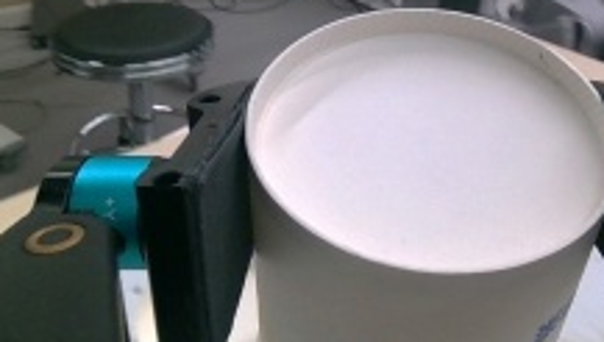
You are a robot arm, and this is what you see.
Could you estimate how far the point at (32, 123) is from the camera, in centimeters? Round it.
About 175 cm from the camera.
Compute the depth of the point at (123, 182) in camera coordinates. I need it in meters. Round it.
0.08 m, roughly.
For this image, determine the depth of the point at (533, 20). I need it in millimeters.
The depth is 2090 mm.
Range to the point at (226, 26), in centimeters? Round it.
233 cm or so.
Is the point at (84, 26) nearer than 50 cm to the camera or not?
no
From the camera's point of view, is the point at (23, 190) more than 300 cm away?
no
